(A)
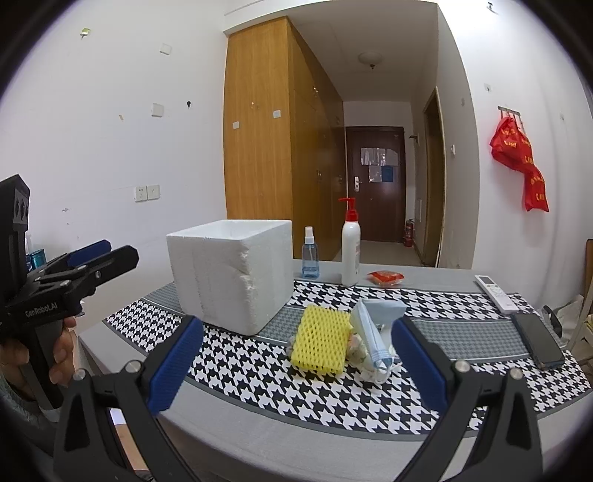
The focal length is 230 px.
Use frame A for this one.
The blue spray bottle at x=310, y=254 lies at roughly 55.7cm from the camera.
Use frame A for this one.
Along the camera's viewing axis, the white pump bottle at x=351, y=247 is 48.4cm out.
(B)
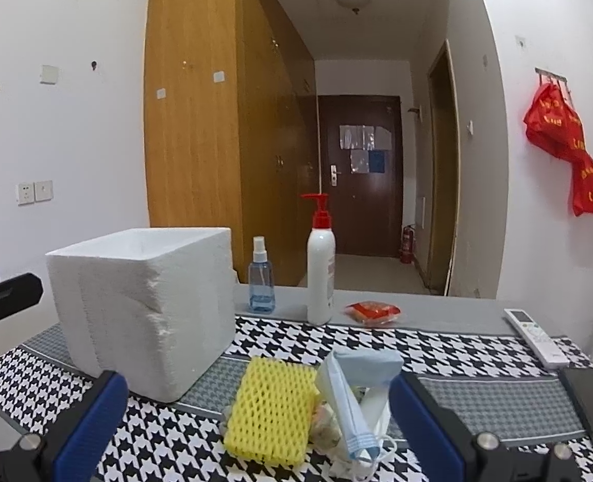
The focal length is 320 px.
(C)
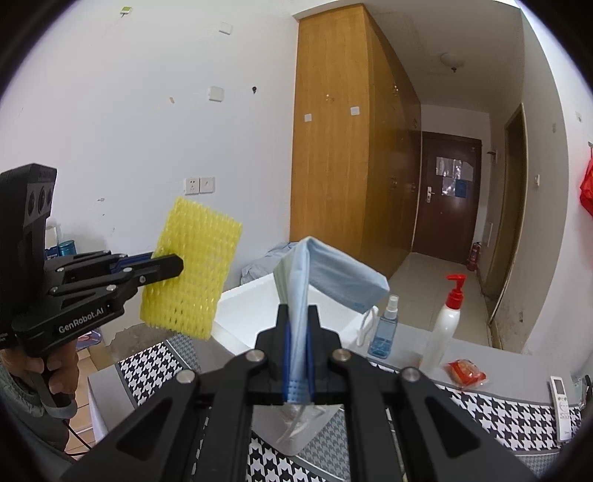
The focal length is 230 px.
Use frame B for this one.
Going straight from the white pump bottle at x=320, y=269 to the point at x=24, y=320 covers 118.7cm.
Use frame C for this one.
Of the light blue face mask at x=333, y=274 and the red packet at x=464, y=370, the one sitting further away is the red packet.
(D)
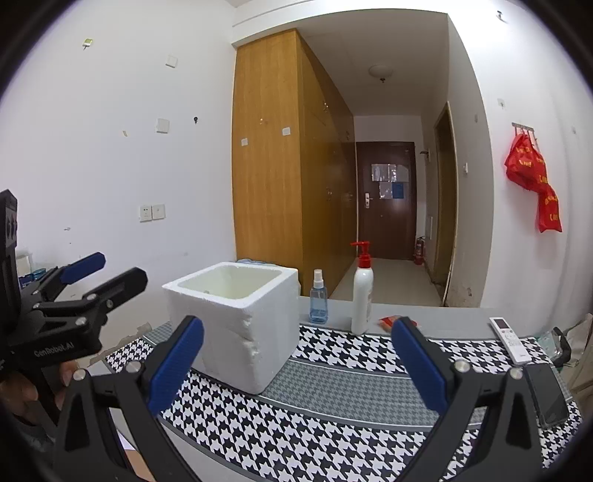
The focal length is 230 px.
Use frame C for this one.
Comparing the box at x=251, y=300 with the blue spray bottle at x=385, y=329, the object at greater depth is the blue spray bottle.
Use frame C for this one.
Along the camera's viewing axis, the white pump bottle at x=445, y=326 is 27.9cm out.
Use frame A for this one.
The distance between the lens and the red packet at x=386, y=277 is 49.4cm.
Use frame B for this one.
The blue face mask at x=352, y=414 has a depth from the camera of 19.5cm.
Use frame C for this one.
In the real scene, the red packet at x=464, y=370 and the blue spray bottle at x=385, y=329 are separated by 18.7cm, point to point.
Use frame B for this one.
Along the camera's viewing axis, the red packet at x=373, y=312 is 47.3cm out.
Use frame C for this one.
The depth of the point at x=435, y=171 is 296.4cm.
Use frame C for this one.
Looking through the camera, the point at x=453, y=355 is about 35.8cm away.
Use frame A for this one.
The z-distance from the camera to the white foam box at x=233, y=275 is 31.7cm.
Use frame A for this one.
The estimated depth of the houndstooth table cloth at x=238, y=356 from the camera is 29.6cm.
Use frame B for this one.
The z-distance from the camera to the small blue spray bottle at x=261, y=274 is 51.8cm.
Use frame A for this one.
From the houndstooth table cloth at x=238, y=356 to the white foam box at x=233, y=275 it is 12.0cm.
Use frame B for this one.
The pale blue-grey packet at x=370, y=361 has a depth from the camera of 25.9cm.
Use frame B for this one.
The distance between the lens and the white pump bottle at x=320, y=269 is 46.1cm.
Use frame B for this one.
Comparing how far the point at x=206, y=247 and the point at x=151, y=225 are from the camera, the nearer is the point at x=206, y=247.
